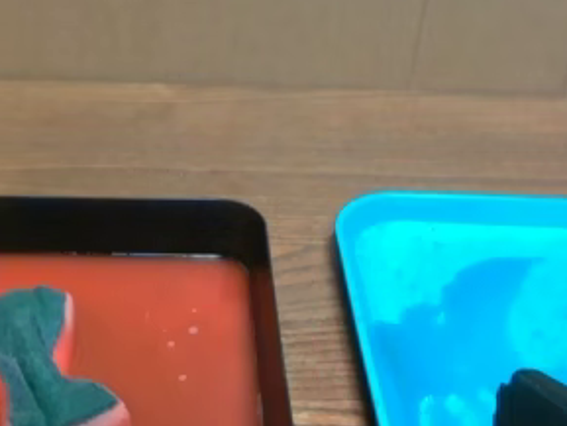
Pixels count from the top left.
further back: the spot at pixel (x=259, y=42) or the spot at pixel (x=32, y=222)	The spot at pixel (x=259, y=42).
depth at the spot at pixel (x=65, y=328)	0.303 m.
viewer distance to the spot at pixel (x=128, y=283)	0.355 m.
the spot at pixel (x=499, y=57) depth value	0.631 m.
the spot at pixel (x=352, y=197) z distance from camera	0.465 m.
the spot at pixel (x=124, y=409) camera distance	0.267 m.
the spot at pixel (x=128, y=283) ↔ the spot at pixel (x=124, y=409) distance	0.100 m.
